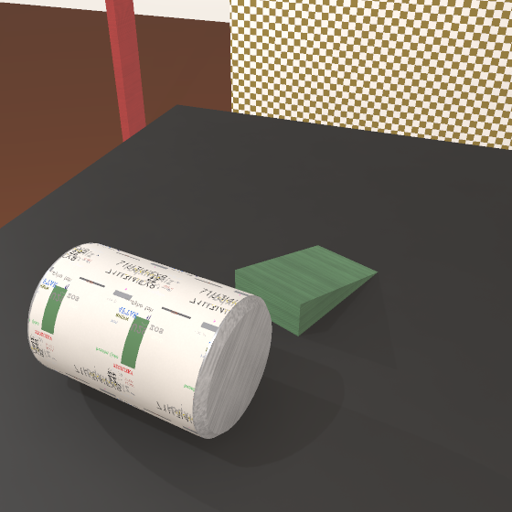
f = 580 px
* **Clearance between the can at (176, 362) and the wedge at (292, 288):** 3.9 centimetres
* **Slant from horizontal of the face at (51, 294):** 40°
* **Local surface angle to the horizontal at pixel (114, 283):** 16°
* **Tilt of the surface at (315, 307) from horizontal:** 90°
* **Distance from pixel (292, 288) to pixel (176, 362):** 12.7 centimetres
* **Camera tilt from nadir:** 56°
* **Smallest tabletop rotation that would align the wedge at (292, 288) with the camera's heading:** 41°
